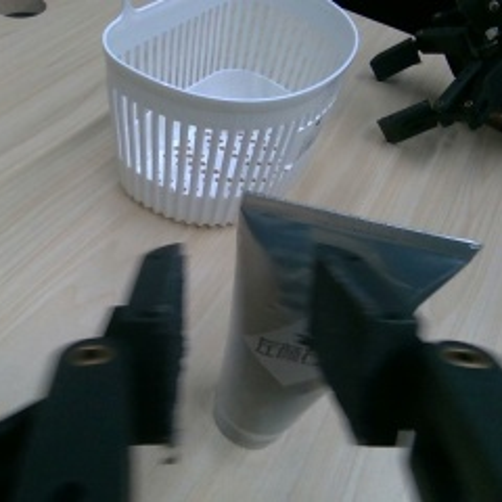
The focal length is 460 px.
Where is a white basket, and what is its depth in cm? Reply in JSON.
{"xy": [226, 67], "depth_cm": 35.2}
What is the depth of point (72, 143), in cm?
32.9
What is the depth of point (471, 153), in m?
0.379
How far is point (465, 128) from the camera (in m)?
0.401
